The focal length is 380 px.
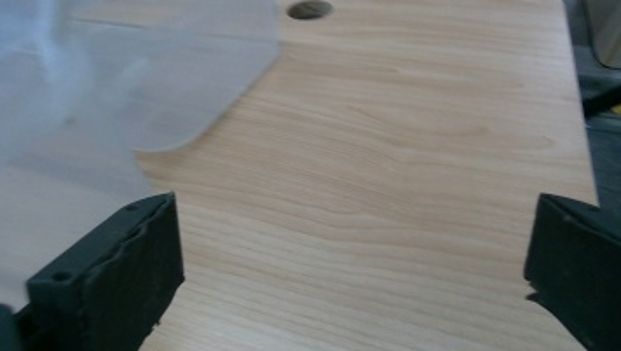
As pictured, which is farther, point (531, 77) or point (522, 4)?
point (522, 4)

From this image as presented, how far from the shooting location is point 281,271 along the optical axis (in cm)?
20.5

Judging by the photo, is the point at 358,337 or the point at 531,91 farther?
the point at 531,91

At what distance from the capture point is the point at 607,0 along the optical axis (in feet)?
4.42

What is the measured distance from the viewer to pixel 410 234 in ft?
0.70

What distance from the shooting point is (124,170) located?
0.22 m

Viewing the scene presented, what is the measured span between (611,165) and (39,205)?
1.28 m

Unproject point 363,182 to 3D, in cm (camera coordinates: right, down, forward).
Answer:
(3.4, 0.5, 24.4)

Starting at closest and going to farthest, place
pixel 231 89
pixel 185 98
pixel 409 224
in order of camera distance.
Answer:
pixel 409 224 < pixel 185 98 < pixel 231 89

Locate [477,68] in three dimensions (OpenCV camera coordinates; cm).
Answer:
(14.2, -9.1, 32.1)

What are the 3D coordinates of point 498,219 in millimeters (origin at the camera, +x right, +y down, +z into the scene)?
(109, 25, 216)

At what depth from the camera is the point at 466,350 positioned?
0.17 m

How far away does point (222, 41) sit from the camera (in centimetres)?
27.8

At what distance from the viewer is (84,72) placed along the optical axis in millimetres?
170

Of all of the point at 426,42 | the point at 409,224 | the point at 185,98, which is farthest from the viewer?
the point at 426,42

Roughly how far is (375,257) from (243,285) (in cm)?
7.3

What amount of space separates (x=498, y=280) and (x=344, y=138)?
0.14 meters

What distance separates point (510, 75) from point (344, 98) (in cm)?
13.9

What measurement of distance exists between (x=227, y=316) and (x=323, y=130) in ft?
0.49

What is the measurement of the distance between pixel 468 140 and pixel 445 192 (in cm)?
5.3

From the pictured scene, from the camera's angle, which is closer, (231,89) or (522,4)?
(231,89)

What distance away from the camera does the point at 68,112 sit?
0.16 meters

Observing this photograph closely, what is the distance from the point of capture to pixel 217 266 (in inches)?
8.28
